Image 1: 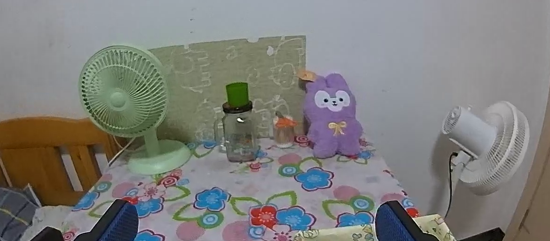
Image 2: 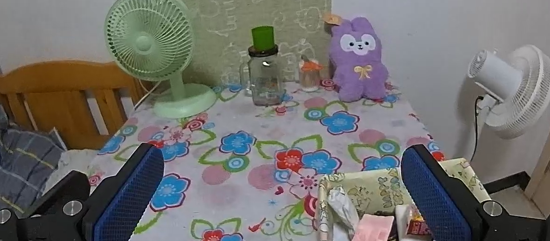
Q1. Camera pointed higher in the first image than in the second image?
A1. yes

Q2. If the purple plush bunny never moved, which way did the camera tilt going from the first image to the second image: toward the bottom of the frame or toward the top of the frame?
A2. toward the bottom of the frame

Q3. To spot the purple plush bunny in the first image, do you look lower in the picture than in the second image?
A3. yes

